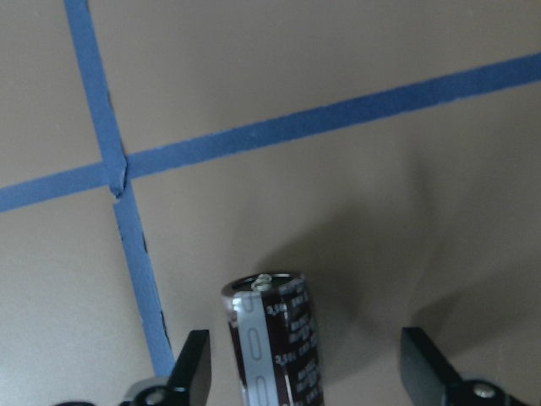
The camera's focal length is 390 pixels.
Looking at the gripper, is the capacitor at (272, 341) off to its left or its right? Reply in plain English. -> To grasp the capacitor at (272, 341), the jaws have to slide left.
